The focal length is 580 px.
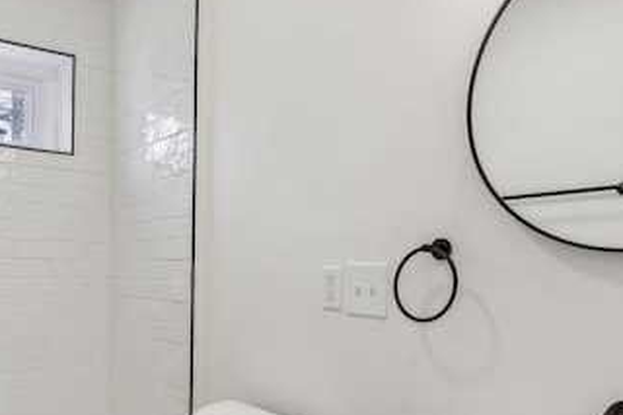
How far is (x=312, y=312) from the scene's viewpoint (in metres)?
1.63

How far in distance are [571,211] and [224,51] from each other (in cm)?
131

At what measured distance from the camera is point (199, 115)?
211 centimetres

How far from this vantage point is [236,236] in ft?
6.31

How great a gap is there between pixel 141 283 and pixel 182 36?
999 mm

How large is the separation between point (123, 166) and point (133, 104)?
28 centimetres

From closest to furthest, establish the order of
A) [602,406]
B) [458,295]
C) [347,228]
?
[602,406]
[458,295]
[347,228]

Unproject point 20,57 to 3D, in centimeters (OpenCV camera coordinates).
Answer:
(-130, -67, 250)

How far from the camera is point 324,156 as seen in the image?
1.64 metres

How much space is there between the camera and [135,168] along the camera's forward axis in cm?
246

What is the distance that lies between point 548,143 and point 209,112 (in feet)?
4.03

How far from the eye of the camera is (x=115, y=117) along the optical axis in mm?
2632

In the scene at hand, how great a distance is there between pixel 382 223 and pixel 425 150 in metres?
0.20

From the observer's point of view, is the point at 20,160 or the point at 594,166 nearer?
the point at 594,166

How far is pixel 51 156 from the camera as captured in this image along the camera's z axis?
246 centimetres

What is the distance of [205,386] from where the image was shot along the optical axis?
2.00 m

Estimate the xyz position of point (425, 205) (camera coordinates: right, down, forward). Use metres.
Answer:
(0.25, 0.00, 1.40)

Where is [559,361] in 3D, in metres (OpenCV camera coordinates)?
(0.46, 0.30, 1.15)

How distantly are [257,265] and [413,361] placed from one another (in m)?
0.64

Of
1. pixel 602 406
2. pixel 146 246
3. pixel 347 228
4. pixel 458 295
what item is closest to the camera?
pixel 602 406

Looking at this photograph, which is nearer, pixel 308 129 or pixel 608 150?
pixel 608 150

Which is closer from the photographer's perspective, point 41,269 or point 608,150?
point 608,150

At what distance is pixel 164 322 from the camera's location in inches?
86.7
